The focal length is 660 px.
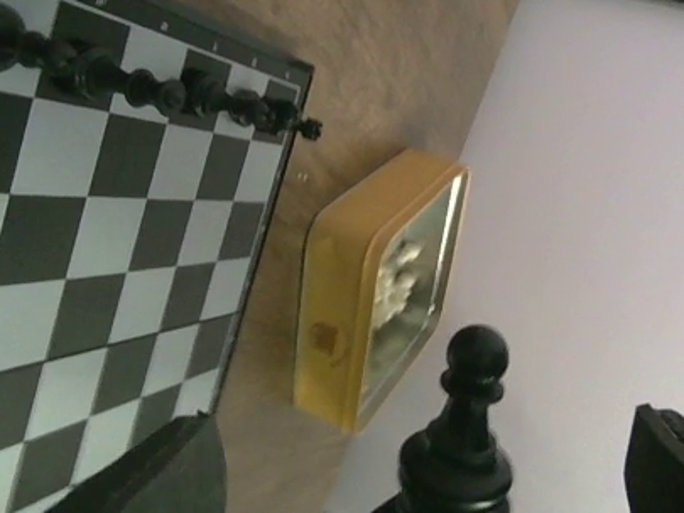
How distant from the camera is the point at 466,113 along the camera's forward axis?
0.71 meters

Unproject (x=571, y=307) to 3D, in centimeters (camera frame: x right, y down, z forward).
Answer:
(26.0, 5.9, 73.0)

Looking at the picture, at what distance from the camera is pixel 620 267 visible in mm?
720

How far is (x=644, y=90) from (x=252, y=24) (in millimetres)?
586

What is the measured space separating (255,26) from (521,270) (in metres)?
0.51

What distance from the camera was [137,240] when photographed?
28.3 centimetres

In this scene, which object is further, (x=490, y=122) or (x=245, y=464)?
(x=490, y=122)

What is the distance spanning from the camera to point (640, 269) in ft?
2.34

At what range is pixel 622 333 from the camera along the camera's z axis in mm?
709

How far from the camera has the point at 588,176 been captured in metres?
0.75

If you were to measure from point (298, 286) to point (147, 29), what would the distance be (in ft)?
0.85

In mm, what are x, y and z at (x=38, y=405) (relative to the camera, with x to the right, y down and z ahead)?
(-113, 56, 268)

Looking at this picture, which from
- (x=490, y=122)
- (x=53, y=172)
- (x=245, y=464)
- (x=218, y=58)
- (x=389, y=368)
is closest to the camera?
(x=53, y=172)

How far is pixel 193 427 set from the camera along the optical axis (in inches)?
3.47

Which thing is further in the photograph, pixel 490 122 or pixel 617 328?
pixel 490 122

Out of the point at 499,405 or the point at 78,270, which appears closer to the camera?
the point at 78,270

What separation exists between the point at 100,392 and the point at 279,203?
160 mm

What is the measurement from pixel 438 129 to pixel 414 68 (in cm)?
11.9

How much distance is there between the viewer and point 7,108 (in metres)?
0.21

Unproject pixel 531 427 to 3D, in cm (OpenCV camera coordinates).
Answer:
(20.9, 18.9, 72.5)

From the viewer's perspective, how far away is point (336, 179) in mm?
474

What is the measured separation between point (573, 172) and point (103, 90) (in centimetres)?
63.8

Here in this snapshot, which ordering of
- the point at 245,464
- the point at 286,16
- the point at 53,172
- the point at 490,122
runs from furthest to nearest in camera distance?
the point at 490,122 → the point at 245,464 → the point at 286,16 → the point at 53,172
